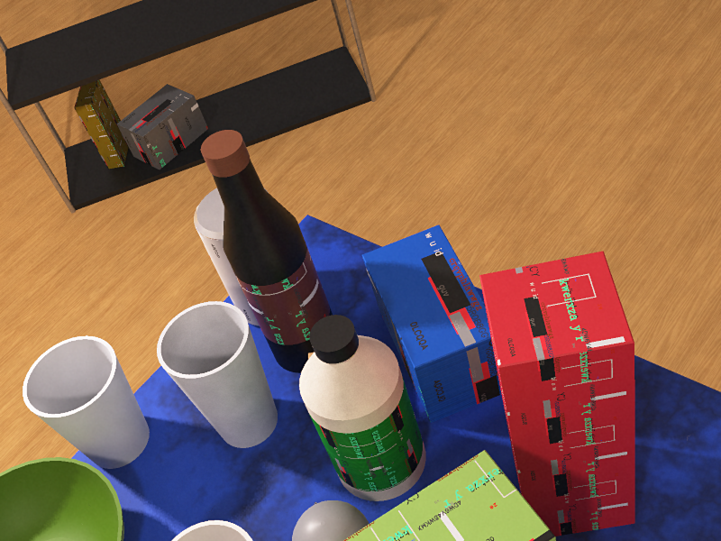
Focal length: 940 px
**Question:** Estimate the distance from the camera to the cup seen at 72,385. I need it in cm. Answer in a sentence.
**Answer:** From where the picture was taken, the cup seen at 72,385 is about 77 cm away.

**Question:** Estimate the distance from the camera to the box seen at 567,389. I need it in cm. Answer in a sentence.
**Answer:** From where the picture was taken, the box seen at 567,389 is about 52 cm away.

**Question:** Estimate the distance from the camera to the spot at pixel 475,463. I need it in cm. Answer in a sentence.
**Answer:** From where the picture was taken, the spot at pixel 475,463 is about 52 cm away.

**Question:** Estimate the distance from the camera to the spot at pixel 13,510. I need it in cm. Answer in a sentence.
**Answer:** From where the picture was taken, the spot at pixel 13,510 is about 74 cm away.

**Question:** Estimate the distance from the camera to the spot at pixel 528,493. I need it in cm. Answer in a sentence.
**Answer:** From where the picture was taken, the spot at pixel 528,493 is about 61 cm away.

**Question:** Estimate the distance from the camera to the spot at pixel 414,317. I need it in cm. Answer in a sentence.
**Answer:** From where the picture was taken, the spot at pixel 414,317 is about 71 cm away.

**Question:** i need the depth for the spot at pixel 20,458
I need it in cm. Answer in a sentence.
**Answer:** From the lens, the spot at pixel 20,458 is about 157 cm away.

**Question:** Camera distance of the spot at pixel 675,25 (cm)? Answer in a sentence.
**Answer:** The spot at pixel 675,25 lies at roughly 195 cm from the camera.

